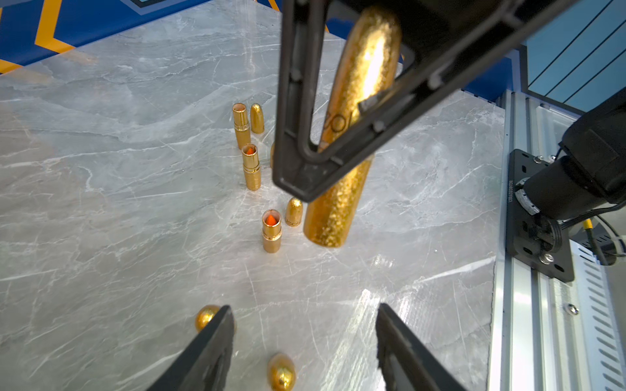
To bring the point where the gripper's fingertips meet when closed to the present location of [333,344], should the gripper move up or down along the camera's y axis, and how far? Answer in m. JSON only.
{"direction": "down", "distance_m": 0.079}

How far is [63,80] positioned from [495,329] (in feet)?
2.10

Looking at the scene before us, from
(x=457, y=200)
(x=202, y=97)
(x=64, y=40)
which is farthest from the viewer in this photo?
(x=64, y=40)

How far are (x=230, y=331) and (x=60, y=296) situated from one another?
0.700 ft

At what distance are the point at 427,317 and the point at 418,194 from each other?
0.14 metres

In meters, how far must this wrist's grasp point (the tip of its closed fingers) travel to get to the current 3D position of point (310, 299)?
0.13

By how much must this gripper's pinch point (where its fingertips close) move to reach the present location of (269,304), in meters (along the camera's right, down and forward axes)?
(-0.035, 0.050, 0.113)

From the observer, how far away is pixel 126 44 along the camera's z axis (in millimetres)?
404

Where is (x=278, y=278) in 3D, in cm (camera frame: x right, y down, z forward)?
(-2.8, 8.2, 22.1)

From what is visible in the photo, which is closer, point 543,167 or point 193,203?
point 193,203

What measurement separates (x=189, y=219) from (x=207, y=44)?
0.36 metres

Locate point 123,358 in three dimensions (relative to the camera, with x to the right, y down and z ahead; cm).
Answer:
(-14.5, 12.5, 17.5)

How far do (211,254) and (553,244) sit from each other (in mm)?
398

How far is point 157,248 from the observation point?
0.728 feet

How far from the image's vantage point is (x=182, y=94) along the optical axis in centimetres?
35.0

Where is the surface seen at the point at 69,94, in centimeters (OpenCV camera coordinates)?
(-34.5, -13.2, 32.0)

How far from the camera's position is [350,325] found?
20.7cm

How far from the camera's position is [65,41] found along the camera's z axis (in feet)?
1.30

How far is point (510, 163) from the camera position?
1.156 ft

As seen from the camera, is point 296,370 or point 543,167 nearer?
point 296,370

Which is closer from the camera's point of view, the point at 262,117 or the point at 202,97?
the point at 262,117

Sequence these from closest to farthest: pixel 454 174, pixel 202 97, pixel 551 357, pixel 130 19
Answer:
pixel 551 357 < pixel 454 174 < pixel 202 97 < pixel 130 19

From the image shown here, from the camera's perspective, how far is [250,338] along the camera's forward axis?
0.19 metres

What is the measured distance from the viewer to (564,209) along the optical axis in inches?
10.50

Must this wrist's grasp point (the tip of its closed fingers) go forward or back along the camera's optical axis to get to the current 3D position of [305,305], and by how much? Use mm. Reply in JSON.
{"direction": "forward", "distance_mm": 116}

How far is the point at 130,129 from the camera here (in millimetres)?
299

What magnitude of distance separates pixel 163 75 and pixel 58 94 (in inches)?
5.51
